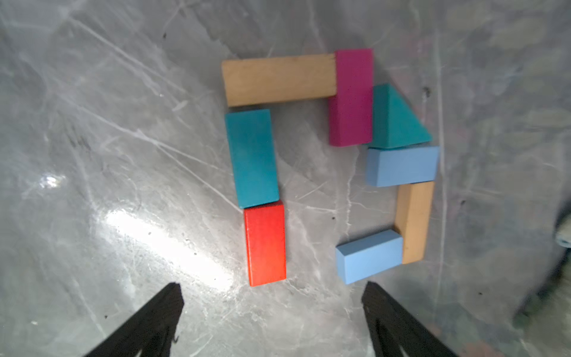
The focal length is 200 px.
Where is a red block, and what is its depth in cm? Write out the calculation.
Pixel: (264, 218)
Endpoints: (263, 205), (269, 282)
Apparent span = √((269 - 263)² + (282 - 205)²) = 77 px
True span ≈ 6.1 cm
Depth = focal length × true span / apparent span = 200 × 6.1 / 77 = 15.8 cm
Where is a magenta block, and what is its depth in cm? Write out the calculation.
Pixel: (351, 103)
Endpoints: (331, 97), (372, 97)
Apparent span = 372 - 331 = 41 px
True span ≈ 3.1 cm
Depth = focal length × true span / apparent span = 200 × 3.1 / 41 = 15.1 cm
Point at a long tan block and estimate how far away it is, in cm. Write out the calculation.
Pixel: (260, 81)
Endpoints: (224, 83), (335, 73)
Apparent span = √((335 - 224)² + (83 - 73)²) = 111 px
True span ≈ 7.4 cm
Depth = focal length × true span / apparent span = 200 × 7.4 / 111 = 13.3 cm
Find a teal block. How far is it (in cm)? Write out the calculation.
Pixel: (248, 125)
Endpoints: (231, 161), (274, 156)
Apparent span = √((274 - 231)² + (161 - 156)²) = 43 px
True span ≈ 2.9 cm
Depth = focal length × true span / apparent span = 200 × 2.9 / 43 = 13.5 cm
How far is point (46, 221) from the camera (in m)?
0.125
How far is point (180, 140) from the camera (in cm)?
13.4
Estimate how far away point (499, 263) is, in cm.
25.4
